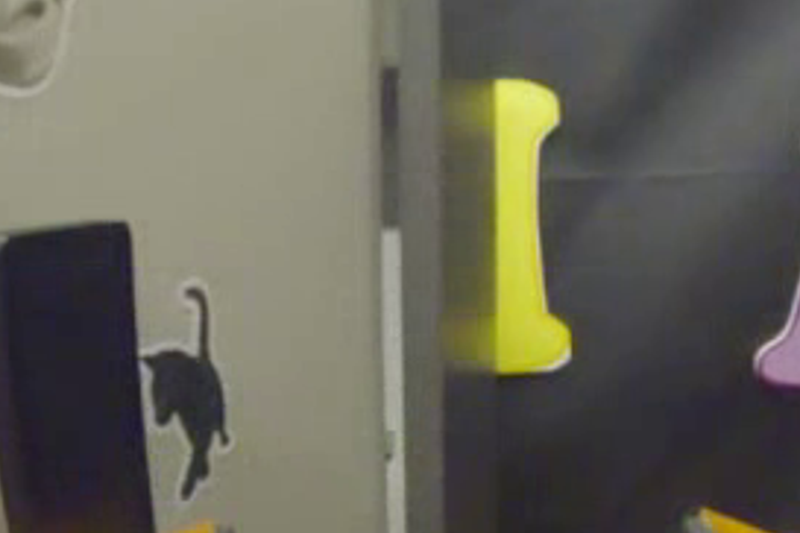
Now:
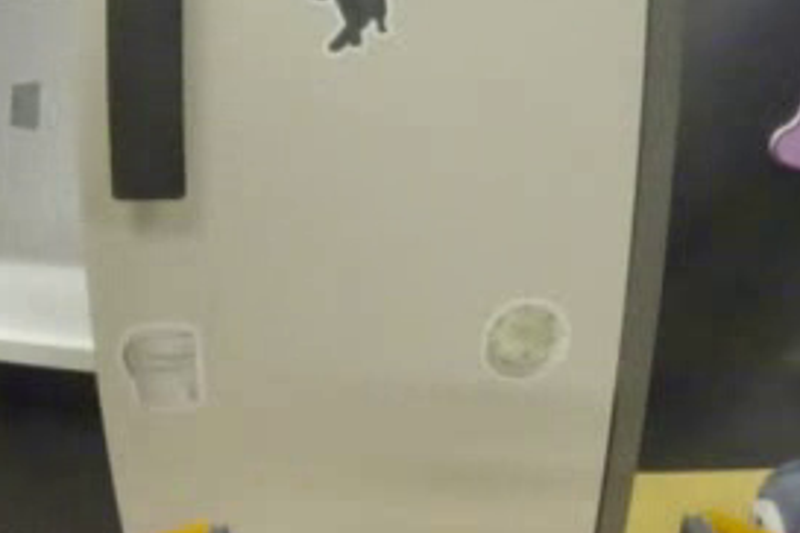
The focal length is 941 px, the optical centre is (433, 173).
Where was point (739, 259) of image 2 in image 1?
[724, 487]
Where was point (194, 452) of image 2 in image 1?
out of view
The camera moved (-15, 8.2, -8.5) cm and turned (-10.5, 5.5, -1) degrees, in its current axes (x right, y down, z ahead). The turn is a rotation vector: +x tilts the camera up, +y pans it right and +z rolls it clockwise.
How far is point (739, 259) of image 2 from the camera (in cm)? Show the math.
Match in image 1: (724, 487)
Lens distortion: too large to triangulate
Estimated depth ≈ 103.9 cm
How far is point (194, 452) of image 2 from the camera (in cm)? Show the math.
Match in image 1: out of view, so can't triangulate
Estimated depth ≈ 47.4 cm
